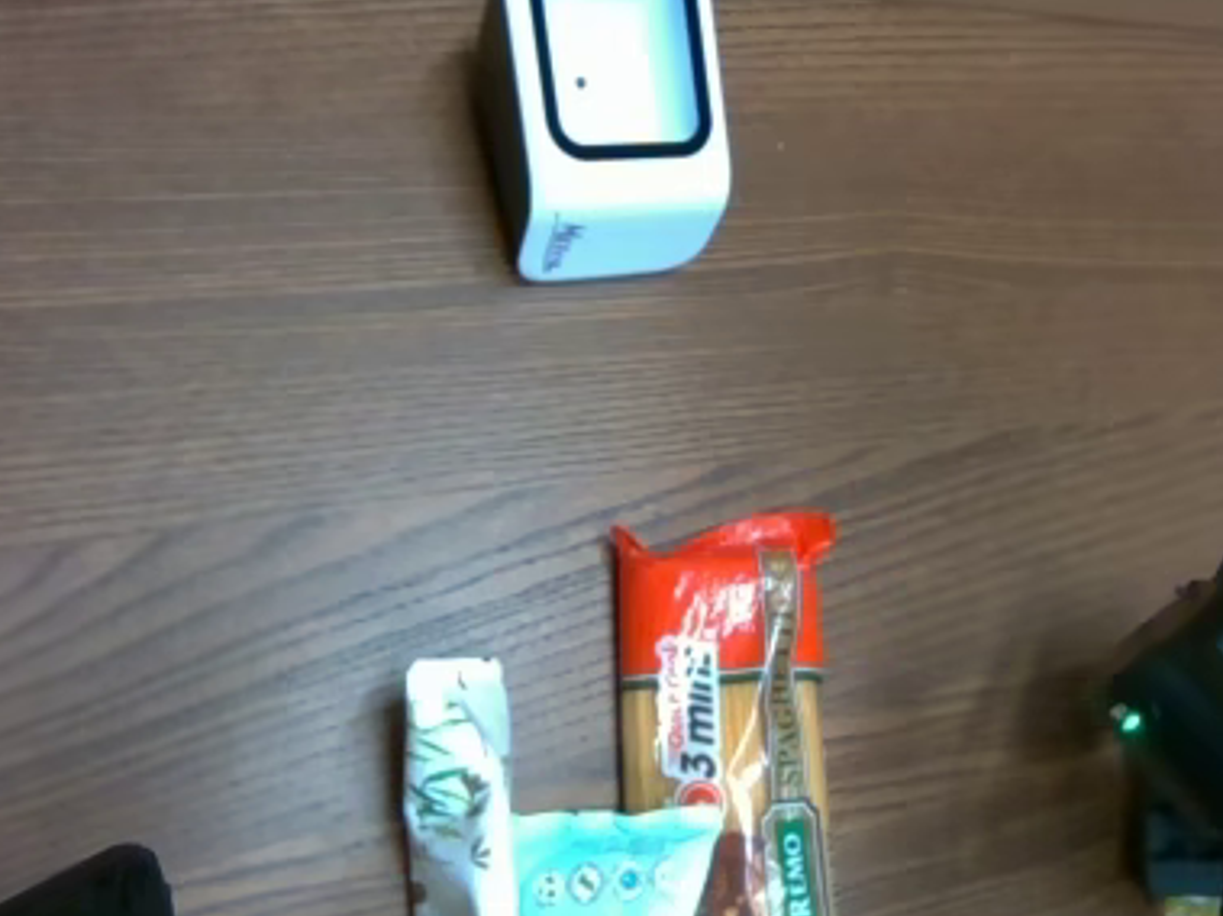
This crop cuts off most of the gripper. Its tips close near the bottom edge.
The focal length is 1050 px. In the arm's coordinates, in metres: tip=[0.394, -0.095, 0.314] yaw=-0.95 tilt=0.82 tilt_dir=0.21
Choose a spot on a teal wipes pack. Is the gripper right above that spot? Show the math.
Teal wipes pack: at (611, 869)
Where the gripper would land: (354, 846)
Gap right in the image ≈ 0.086 m
Gap up in the image ≈ -0.006 m
Image right, in the arm's axes = (cos(yaw), sin(yaw)) = (cos(-0.95), sin(-0.95)) = (0.582, -0.813)
Image up, in the arm's axes = (-sin(yaw), cos(yaw)) = (0.813, 0.582)
Move = gap right × image right + gap up × image up = 0.086 × (0.582, -0.813) + (-0.006) × (0.813, 0.582) = (0.045, -0.073) m
Goal = tip + move = (0.394, -0.095) + (0.045, -0.073) = (0.439, -0.168) m
Length of the move = √(0.045² + (-0.073)²) = 0.086 m
Lined up (within 0.02 m)? 0.086 ≥ 0.02, so no
